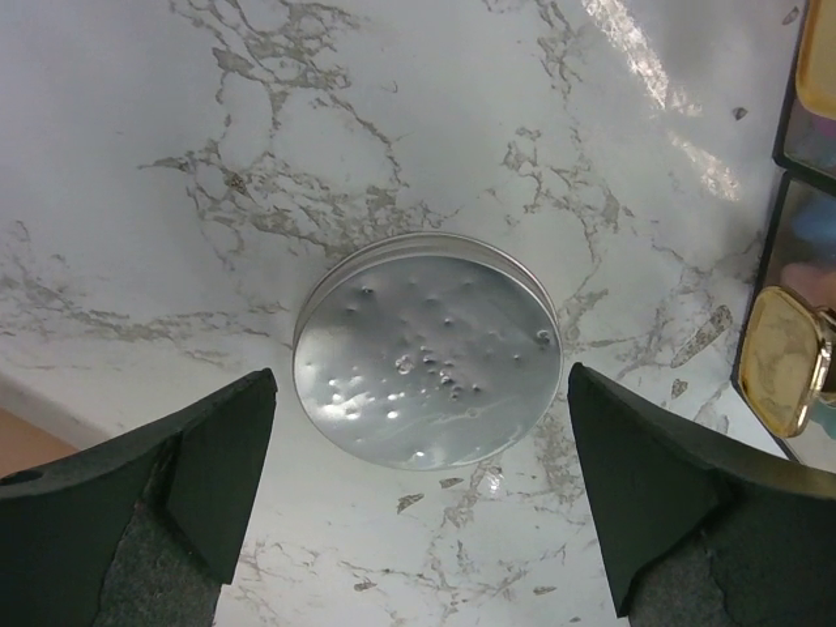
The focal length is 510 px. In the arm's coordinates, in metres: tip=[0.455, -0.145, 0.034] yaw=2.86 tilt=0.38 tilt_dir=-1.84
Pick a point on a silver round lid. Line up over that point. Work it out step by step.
Silver round lid: pixel (427, 346)
Spot straight below the gripper: (419, 379)
Offset right in the image ≈ 0.002 m
Offset up in the image ≈ 0.014 m
Image right, in the arm's axes = (cos(yaw), sin(yaw)) = (cos(2.86), sin(2.86)) = (-0.961, 0.278)
Image up, in the arm's axes = (-sin(yaw), cos(yaw)) = (-0.278, -0.961)
Move = offset right × image right + offset up × image up = 0.002 × (-0.961, 0.278) + 0.014 × (-0.278, -0.961) = (-0.006, -0.013) m
New position = tip + move = (0.455, -0.145) + (-0.006, -0.013) = (0.449, -0.158) m
Length of the move = √((-0.006)² + (-0.013)²) = 0.014 m
Lined up before moving (within 0.02 m)? 0.014 < 0.02, so yes
